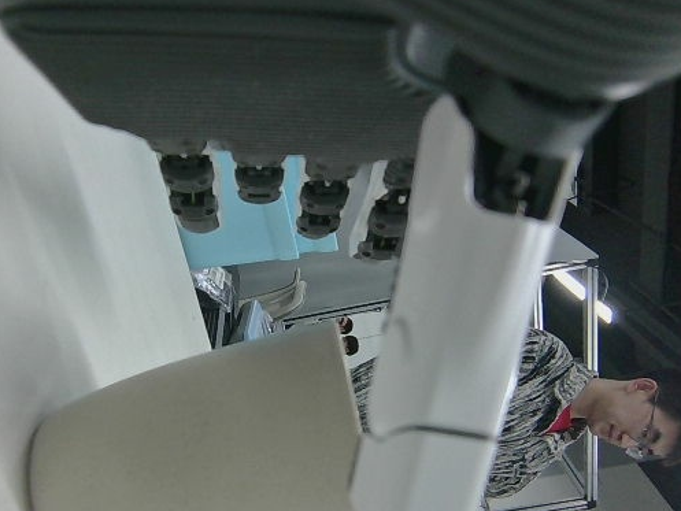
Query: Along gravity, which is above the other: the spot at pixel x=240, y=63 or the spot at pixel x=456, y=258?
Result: spot at pixel x=456, y=258
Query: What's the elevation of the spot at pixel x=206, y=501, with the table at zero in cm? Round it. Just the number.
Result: 6
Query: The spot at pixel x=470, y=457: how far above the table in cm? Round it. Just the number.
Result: 12
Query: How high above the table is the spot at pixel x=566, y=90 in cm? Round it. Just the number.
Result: 13
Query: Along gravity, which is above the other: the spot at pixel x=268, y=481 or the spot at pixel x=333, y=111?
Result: spot at pixel x=333, y=111
